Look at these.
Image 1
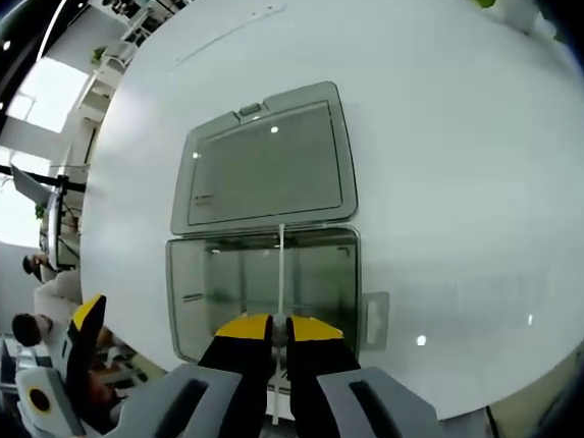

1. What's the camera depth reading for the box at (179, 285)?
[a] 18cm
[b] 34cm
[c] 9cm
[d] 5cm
a
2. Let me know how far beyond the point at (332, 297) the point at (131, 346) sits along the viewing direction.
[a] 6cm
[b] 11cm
b
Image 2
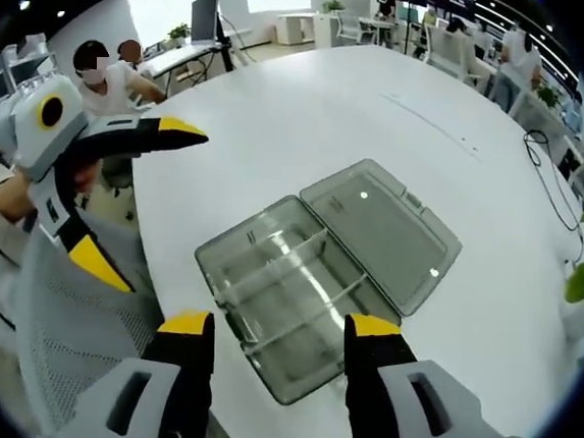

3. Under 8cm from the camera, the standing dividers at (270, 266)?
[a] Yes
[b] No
b
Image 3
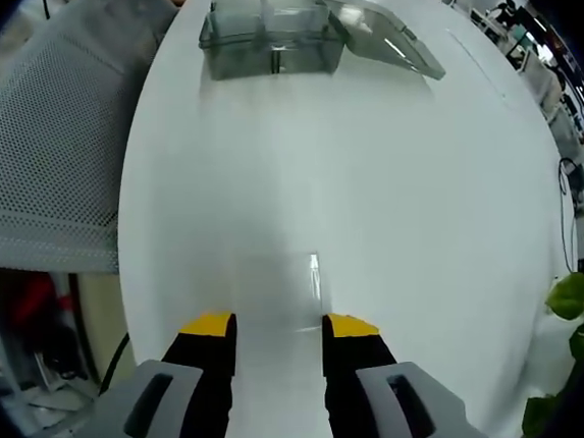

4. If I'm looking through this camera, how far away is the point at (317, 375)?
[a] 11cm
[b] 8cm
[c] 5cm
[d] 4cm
a
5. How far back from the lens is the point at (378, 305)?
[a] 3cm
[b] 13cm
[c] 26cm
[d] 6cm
b
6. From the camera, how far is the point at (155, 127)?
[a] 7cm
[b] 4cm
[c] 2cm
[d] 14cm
d
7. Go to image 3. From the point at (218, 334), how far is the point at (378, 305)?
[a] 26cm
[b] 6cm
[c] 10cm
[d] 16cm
c
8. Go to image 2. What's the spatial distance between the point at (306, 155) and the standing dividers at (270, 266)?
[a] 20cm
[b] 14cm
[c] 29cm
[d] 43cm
a
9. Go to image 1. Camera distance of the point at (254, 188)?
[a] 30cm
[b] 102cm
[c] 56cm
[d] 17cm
d
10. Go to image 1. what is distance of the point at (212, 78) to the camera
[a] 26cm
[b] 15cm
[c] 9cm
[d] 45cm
a
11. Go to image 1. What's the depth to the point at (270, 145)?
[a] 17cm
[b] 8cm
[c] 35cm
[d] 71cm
a
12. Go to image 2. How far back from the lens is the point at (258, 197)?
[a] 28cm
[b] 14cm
a
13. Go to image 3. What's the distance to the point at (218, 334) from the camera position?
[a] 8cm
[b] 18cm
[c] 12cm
a
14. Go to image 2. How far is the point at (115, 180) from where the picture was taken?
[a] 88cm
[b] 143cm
a
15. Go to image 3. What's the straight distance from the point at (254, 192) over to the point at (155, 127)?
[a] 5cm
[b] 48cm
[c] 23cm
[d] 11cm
d
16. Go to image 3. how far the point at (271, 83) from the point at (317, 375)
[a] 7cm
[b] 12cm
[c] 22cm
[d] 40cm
c
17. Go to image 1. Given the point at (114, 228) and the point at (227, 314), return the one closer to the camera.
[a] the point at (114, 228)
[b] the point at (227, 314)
b
